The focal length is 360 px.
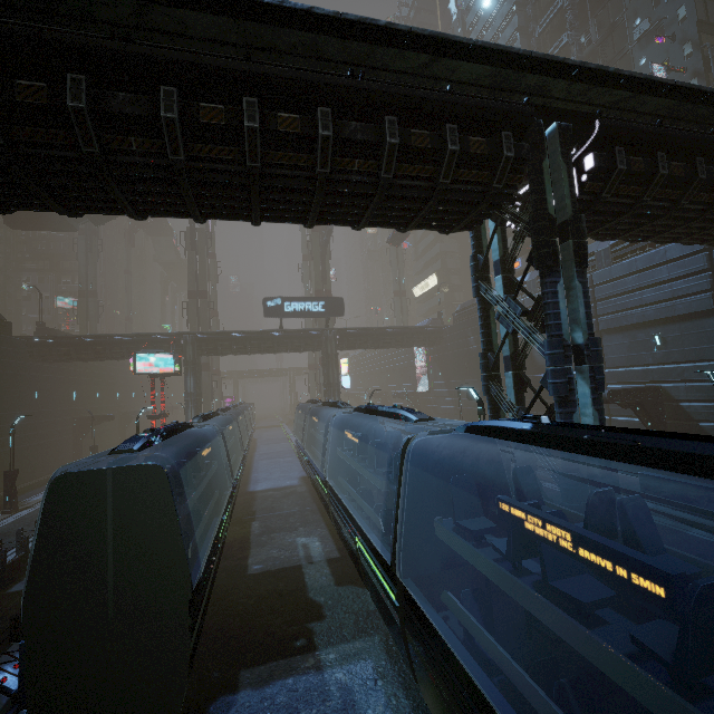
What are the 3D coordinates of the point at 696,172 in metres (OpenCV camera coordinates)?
(8.76, -4.76, 9.20)

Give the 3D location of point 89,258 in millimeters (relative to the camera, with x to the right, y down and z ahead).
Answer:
(-37866, -13992, 50594)

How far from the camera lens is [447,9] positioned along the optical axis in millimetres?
64938

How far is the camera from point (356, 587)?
41.3ft

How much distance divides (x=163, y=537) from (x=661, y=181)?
1409 centimetres

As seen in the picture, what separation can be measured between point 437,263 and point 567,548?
6553 cm

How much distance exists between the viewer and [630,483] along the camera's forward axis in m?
18.4

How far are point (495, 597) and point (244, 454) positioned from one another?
72.0 feet

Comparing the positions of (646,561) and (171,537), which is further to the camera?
(171,537)

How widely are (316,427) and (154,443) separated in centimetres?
1342

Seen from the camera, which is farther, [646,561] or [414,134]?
[414,134]

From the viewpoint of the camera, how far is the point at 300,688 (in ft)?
27.8

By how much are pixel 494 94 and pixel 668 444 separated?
26.4ft

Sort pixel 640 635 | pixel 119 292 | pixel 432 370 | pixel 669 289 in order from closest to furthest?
pixel 640 635 < pixel 669 289 < pixel 432 370 < pixel 119 292

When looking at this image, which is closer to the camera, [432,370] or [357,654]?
[357,654]

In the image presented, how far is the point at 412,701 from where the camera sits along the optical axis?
793 centimetres

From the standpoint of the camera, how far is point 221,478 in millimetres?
14562

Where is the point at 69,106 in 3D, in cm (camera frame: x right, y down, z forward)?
(-455, -396, 565)

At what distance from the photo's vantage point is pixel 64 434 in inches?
1393

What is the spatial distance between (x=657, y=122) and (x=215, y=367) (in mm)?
53330

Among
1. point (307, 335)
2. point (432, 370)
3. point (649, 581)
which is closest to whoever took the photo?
point (649, 581)

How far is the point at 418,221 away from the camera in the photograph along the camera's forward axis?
30.2 ft

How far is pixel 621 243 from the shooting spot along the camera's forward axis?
68.1ft
